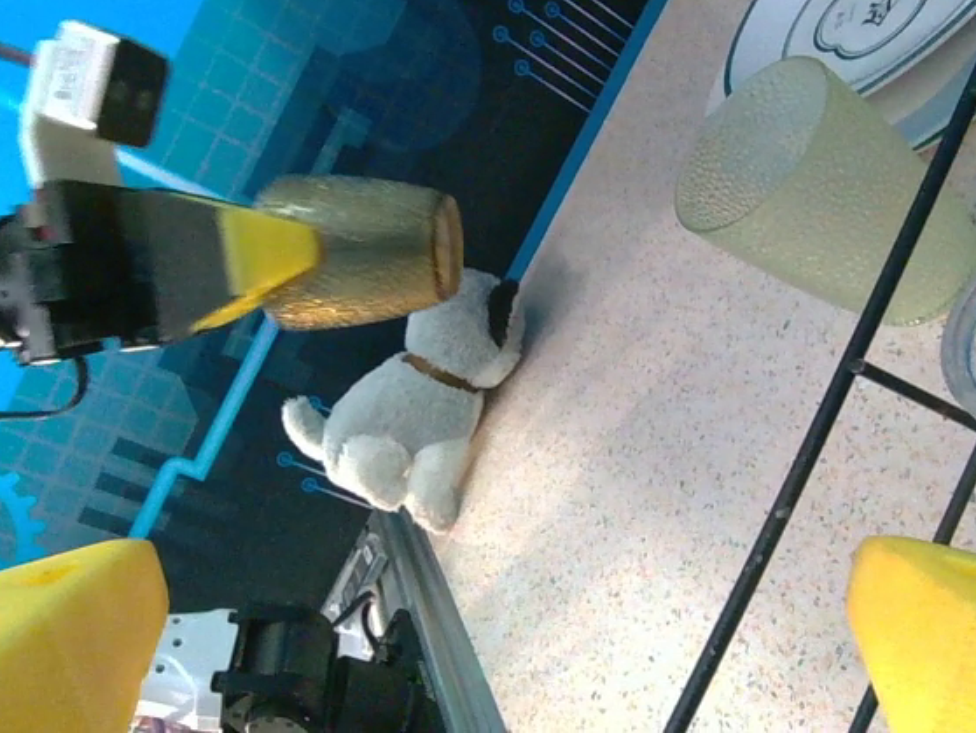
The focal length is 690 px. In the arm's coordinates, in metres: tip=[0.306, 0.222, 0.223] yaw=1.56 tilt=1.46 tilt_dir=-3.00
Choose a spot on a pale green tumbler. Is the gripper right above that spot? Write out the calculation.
Pale green tumbler: at (800, 181)
Going straight down, the gripper lands: right of the image
Offset right in the image: about 0.042 m (as if seen from straight overhead; perspective puts the point's pixel left of the landing spot)
Offset up in the image: about 0.169 m
Image right, in the arm's axes = (cos(yaw), sin(yaw)) = (cos(1.56), sin(1.56)) = (0.011, 1.000)
Image up, in the arm's axes = (-sin(yaw), cos(yaw)) = (-1.000, 0.011)
Move = offset right * image right + offset up * image up = 0.042 * (0.011, 1.000) + 0.169 * (-1.000, 0.011) = (-0.169, 0.044) m
Target = tip + move = (0.306, 0.222) + (-0.169, 0.044) = (0.137, 0.266) m
Length of the move = sqrt((-0.169)^2 + 0.044^2) = 0.175 m
Lined up (within 0.02 m)? 0.175 >= 0.02, so no
